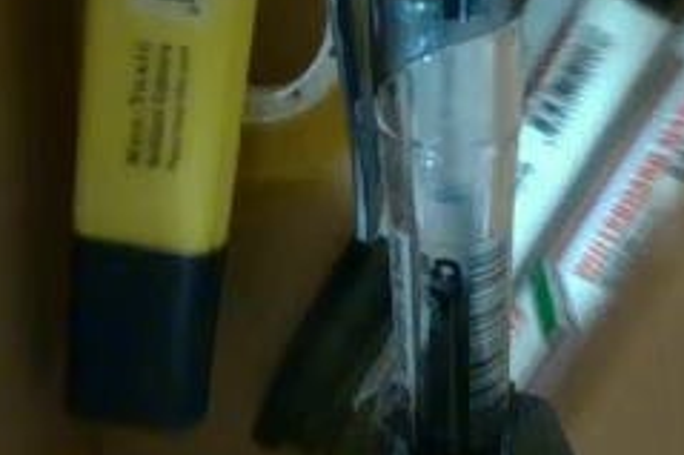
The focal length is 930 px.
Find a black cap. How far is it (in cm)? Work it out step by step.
Location: (147, 290)
Opposite edges: (71, 328), (213, 343)
Apparent span = √((213 - 71)² + (343 - 328)²) = 143 px
Physical span ≈ 2.3 cm
Depth = focal length × physical span / apparent span = 930 × 2.3 / 143 = 15.0 cm
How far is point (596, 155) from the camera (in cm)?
16.8
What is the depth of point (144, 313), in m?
0.151
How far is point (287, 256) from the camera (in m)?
0.180
